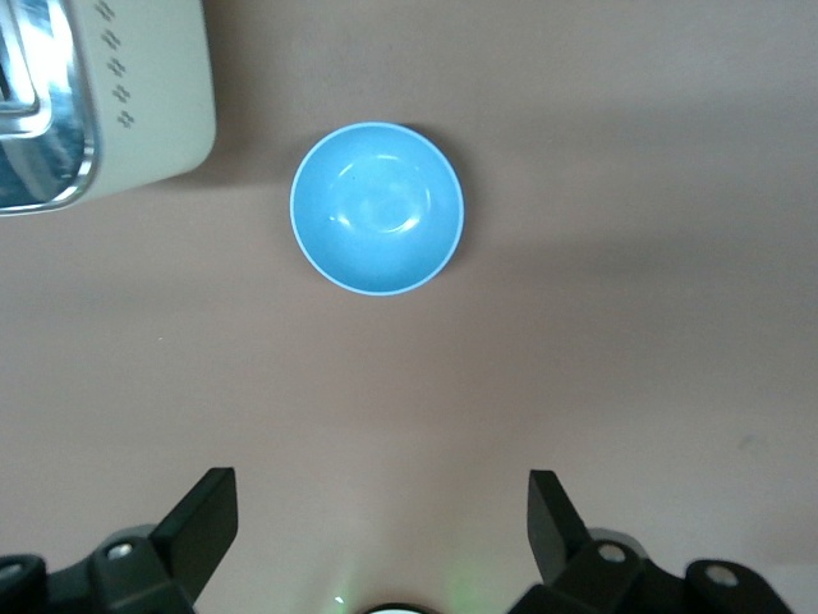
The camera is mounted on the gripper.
Suppose the lens faces south horizontally: is the toaster near (109, 109) more to the west or east of the image centre?
Options: west | east
east
If the image centre were the origin and the x-axis pointed right, would the toaster near (109, 109)'s x value be positive or negative?
Options: negative | positive
negative
